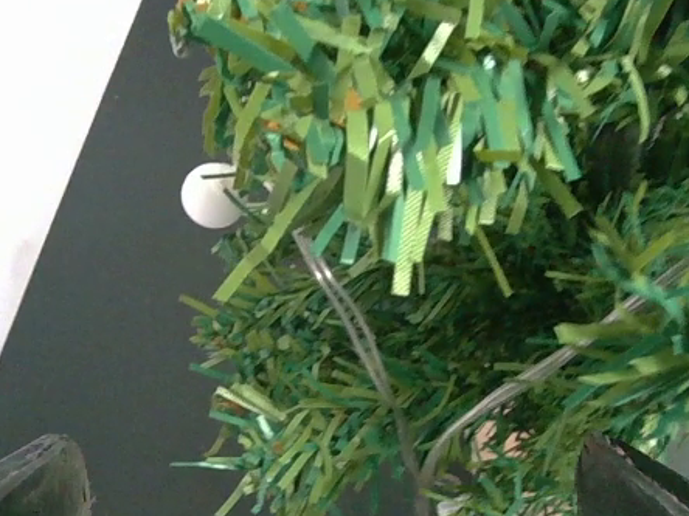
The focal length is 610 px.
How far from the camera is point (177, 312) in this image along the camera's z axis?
451mm

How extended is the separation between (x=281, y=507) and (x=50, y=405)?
1.183 ft

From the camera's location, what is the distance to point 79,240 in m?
0.511

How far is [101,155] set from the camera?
0.562 meters

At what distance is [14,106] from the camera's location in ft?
1.627

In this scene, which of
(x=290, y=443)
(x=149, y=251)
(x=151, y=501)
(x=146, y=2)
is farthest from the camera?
(x=146, y=2)

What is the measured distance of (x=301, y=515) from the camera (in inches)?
5.18

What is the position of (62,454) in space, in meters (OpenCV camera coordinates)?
(-0.041, 0.029, 0.087)

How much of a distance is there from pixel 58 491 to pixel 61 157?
52.8 centimetres

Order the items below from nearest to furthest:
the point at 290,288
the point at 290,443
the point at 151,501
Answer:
the point at 290,443
the point at 290,288
the point at 151,501

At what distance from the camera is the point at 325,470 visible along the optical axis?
133 millimetres

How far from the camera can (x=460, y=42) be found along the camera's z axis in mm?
79

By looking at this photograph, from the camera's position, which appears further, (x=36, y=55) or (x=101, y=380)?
(x=36, y=55)

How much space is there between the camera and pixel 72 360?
44.8 cm

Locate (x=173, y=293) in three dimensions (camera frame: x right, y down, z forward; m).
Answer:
(-0.131, 0.027, 0.462)

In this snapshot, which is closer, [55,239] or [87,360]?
[87,360]

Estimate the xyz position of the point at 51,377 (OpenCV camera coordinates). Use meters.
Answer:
(-0.217, 0.089, 0.445)

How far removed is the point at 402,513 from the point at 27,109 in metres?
0.439

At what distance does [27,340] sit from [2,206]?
0.356 feet

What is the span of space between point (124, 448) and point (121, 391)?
42 mm

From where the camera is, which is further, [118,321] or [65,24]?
[65,24]

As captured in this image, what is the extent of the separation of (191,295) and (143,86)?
0.862ft

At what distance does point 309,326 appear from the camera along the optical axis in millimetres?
169
